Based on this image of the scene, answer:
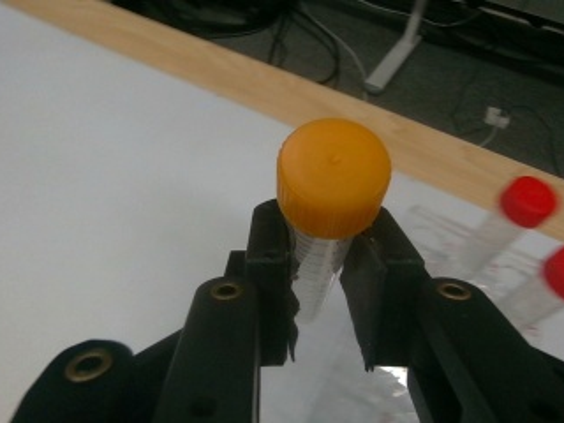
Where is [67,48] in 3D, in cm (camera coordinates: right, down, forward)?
(-23.1, -17.6, 41.0)

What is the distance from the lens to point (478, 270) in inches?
7.81

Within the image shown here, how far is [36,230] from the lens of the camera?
0.911 ft

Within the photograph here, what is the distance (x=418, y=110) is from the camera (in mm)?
1338

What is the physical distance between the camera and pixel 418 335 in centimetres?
7.5

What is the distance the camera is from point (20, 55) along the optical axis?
39.8 centimetres

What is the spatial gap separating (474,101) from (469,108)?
0.167 ft

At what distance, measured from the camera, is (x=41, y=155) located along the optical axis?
1.049ft

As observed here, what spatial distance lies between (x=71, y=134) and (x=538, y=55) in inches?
73.28

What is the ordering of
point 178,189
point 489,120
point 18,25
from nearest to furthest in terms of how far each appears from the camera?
point 178,189, point 18,25, point 489,120

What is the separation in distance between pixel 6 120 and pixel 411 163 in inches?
14.72

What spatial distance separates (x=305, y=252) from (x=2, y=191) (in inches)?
12.34

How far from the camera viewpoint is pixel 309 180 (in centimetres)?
5.5

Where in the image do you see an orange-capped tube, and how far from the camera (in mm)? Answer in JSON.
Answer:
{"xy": [332, 189], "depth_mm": 54}

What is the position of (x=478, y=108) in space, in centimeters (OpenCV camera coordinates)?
(70.2, -36.8, 136.5)

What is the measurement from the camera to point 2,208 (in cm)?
28.7

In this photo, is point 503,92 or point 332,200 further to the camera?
point 503,92

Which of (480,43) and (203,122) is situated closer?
(203,122)
